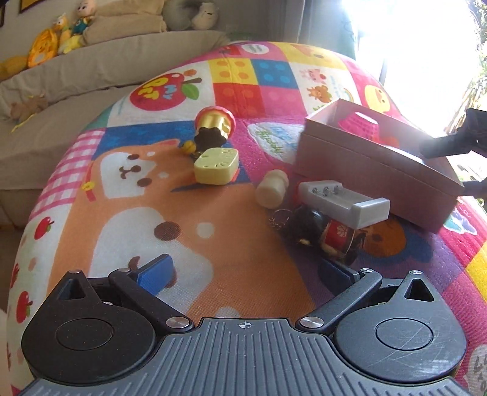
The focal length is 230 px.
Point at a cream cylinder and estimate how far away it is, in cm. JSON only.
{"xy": [272, 189], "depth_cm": 20.0}
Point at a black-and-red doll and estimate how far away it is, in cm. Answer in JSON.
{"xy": [323, 233], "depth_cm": 16.8}
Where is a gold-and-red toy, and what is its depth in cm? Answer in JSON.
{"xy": [216, 122], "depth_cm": 26.9}
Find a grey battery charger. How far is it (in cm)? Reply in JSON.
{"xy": [344, 203], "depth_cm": 16.5}
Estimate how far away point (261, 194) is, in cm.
20.5
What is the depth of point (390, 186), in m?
0.21
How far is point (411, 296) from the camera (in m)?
0.07
